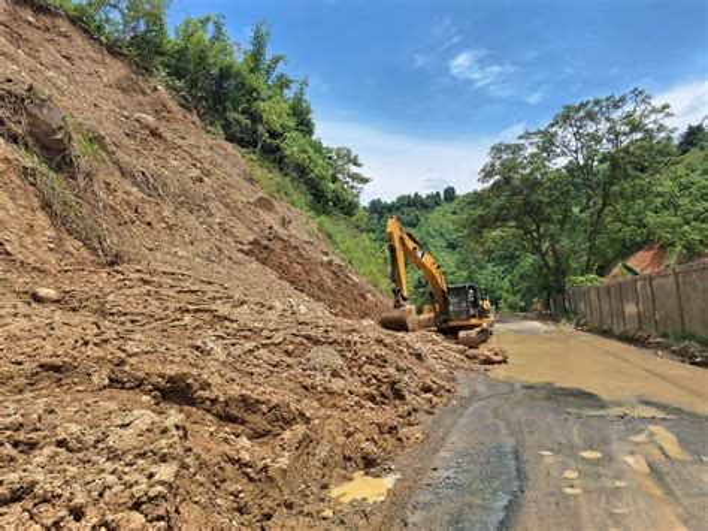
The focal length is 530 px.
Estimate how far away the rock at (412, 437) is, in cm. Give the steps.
Edge pixels: (399, 438), (422, 428)
True span ≈ 27.3 cm
Span in pixels = sqrt((422 - 399)^2 + (438 - 428)^2) = 25 px
Depth = focal length * true span / span in pixels = 530 * 27.3 / 25 = 578.8 cm
